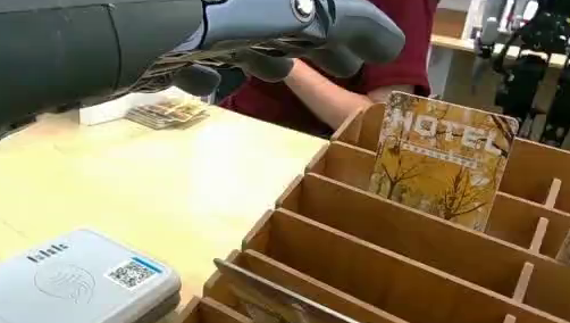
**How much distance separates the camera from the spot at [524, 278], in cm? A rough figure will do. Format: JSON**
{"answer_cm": 17}

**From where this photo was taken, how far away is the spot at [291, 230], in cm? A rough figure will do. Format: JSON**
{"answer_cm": 20}

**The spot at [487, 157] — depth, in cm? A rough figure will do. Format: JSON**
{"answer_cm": 20}

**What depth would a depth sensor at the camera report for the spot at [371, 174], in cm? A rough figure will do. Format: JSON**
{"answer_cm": 23}

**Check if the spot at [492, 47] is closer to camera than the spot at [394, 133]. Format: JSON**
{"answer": false}

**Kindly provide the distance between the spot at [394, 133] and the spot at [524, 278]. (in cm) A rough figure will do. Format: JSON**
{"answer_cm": 8}

